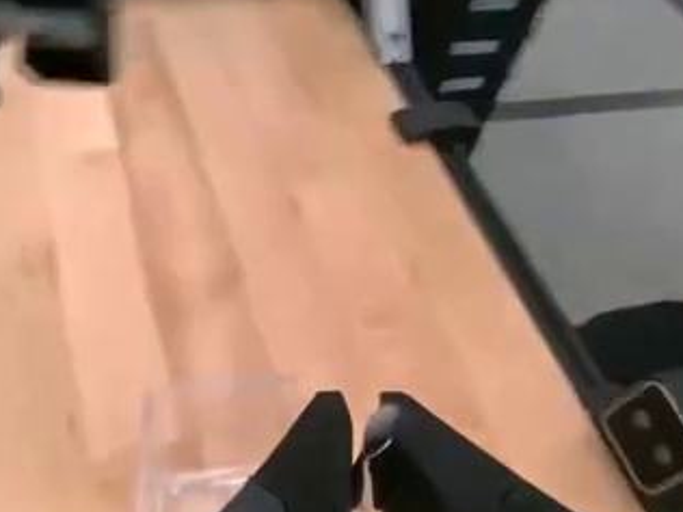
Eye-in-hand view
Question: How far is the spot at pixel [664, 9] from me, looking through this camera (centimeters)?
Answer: I'd estimate 237.0 centimeters.

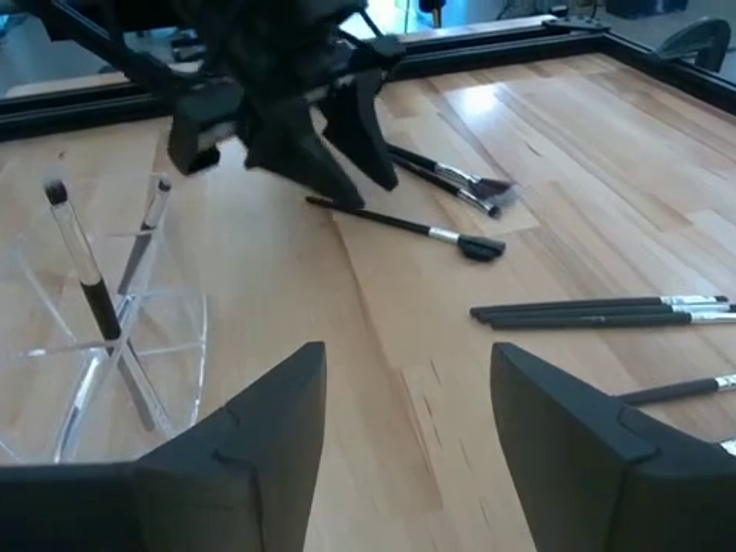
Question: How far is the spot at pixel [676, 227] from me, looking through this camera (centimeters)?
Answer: I'd estimate 33.2 centimeters.

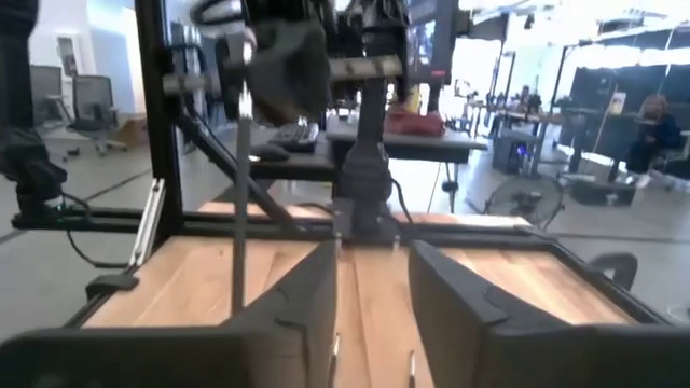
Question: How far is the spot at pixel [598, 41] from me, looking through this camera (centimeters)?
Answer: I'd estimate 403.6 centimeters.

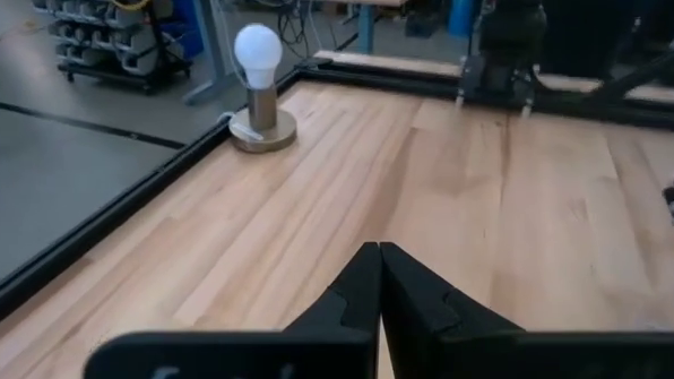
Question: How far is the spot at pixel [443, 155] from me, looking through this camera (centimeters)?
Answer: I'd estimate 49.6 centimeters.

